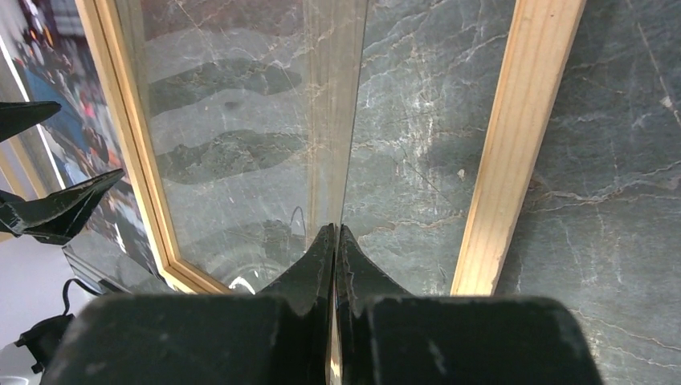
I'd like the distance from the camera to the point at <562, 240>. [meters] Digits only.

0.146

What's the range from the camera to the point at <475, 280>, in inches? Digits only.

6.8

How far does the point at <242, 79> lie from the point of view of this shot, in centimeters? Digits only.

22.0

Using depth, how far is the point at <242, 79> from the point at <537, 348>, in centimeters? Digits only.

22.3

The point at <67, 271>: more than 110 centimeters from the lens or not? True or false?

false

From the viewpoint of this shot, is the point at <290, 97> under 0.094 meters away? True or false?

false

